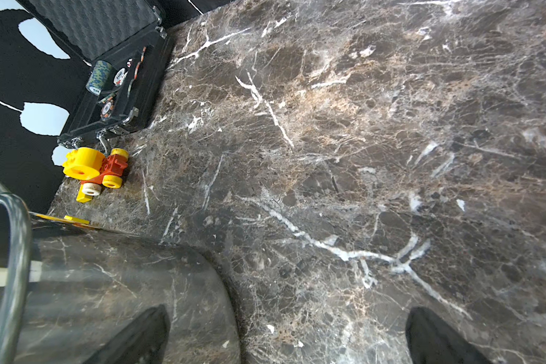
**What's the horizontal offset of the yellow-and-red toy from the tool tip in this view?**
left: 31.0 cm

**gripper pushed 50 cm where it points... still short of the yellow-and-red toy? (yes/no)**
no

